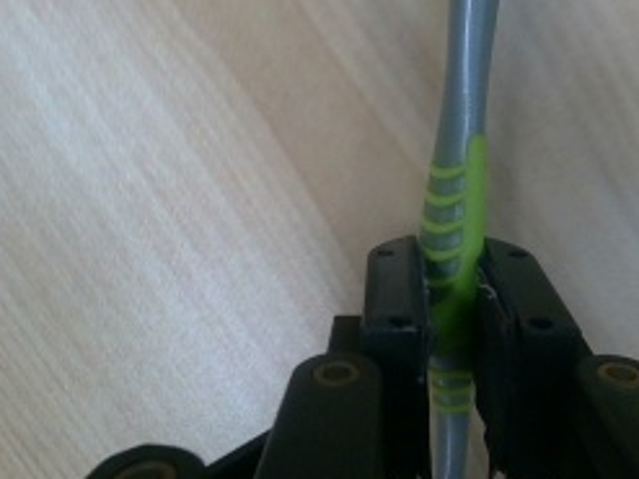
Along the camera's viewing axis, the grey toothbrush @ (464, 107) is 7.9cm out.
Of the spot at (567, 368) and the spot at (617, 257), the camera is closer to the spot at (567, 368).
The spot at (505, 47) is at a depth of 12.0cm.
